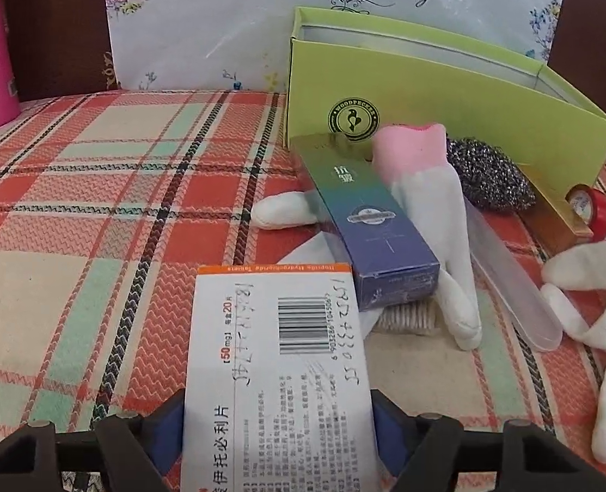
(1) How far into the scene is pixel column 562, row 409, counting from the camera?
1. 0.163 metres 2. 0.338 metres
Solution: 1
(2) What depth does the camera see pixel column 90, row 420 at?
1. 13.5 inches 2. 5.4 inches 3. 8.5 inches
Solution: 2
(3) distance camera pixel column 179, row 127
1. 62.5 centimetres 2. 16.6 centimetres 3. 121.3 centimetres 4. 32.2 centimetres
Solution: 4
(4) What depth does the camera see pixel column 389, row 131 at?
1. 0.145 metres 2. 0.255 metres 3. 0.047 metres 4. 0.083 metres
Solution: 2
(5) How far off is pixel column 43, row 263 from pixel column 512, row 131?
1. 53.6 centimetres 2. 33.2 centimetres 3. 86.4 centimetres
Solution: 2
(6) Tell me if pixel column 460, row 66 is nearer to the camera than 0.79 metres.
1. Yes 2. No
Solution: 1
